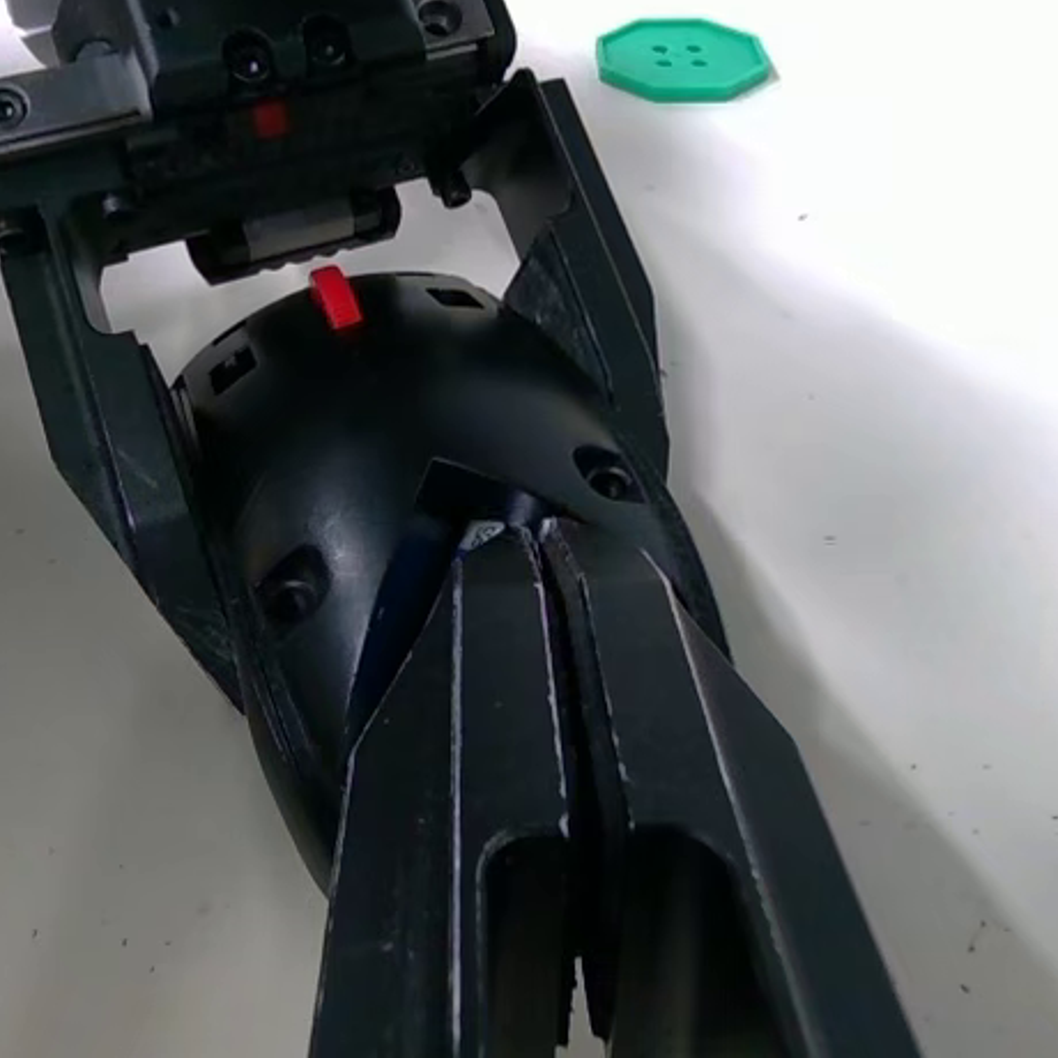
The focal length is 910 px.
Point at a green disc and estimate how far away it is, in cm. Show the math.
Location: (658, 58)
Edge pixels: (599, 60), (769, 60)
Span in pixels = 769 - 599 = 170 px
True span ≈ 4.7 cm
Distance = focal length · true span / span in pixels = 910 · 4.7 / 170 = 25.2 cm
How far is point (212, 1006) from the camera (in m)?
0.102
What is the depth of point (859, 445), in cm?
15.5
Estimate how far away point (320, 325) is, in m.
0.131
